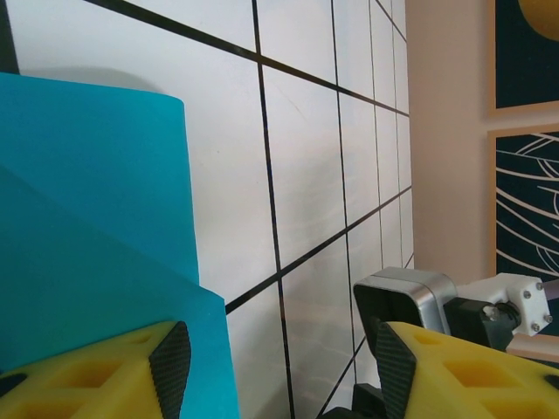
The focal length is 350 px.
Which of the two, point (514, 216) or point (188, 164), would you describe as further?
point (514, 216)

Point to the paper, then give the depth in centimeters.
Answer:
(87,218), 7.9 centimeters

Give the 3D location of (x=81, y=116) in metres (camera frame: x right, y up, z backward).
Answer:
(-0.045, 0.022, -0.078)

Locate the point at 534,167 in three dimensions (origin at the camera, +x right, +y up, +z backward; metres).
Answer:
(0.364, 0.063, -0.485)

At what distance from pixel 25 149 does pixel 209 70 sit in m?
0.072

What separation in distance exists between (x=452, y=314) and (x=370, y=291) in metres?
0.035

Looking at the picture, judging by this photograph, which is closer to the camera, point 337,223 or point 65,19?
point 65,19

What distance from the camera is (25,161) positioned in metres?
0.069

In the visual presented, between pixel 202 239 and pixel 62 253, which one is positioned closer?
pixel 62 253

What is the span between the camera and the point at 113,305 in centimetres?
8.1

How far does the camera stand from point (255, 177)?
5.90 inches

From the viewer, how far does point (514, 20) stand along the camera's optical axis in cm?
46.2

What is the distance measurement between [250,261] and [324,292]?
86 millimetres

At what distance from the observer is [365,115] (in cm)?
29.7

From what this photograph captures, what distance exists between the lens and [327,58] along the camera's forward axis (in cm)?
22.3

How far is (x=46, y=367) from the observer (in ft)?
0.217

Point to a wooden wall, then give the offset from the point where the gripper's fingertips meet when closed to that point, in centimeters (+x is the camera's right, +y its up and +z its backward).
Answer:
(445, 131), offset (25.4, 15.6, -42.7)

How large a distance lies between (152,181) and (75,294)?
0.114ft

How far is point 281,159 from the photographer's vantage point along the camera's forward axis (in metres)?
0.170
